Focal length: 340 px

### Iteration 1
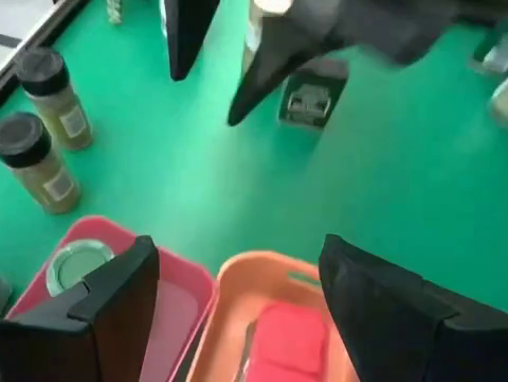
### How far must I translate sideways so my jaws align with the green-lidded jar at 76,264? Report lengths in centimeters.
9.3 cm to the left

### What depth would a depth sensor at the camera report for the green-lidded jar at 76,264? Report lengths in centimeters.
21.8 cm


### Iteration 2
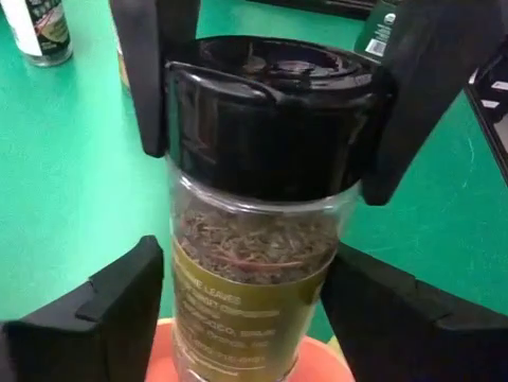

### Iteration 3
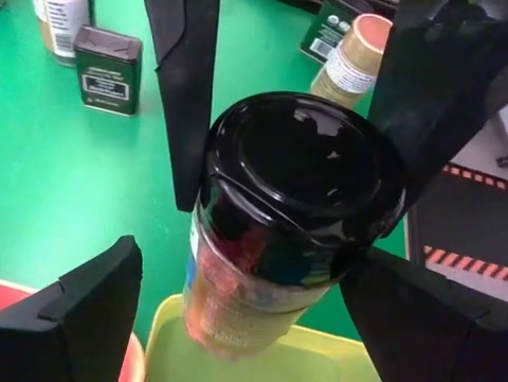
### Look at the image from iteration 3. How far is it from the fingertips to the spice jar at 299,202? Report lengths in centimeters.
4.8 cm

